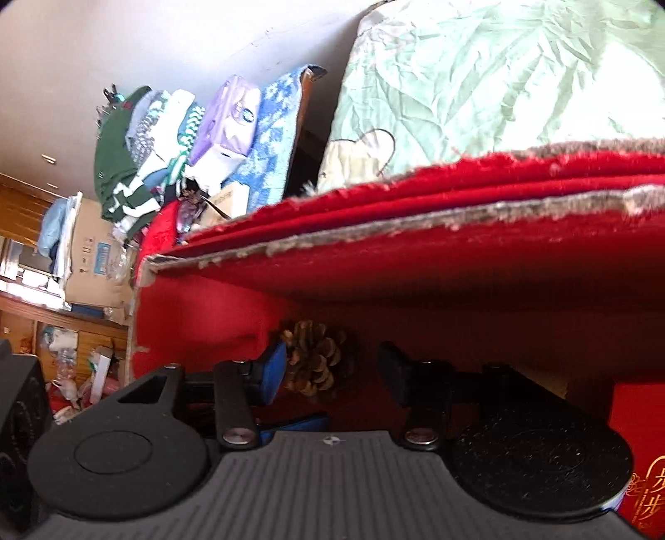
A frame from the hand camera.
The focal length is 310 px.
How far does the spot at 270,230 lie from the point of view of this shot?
About 7.9 cm.

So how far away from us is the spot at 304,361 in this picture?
About 16.9 cm.

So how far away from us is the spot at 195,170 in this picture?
About 39.4 cm.

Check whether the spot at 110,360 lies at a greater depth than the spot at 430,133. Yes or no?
Yes.

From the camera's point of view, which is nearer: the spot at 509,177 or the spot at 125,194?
The spot at 509,177.

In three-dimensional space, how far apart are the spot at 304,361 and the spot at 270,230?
About 11.0 cm.

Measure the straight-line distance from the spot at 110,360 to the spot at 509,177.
About 231.3 cm.

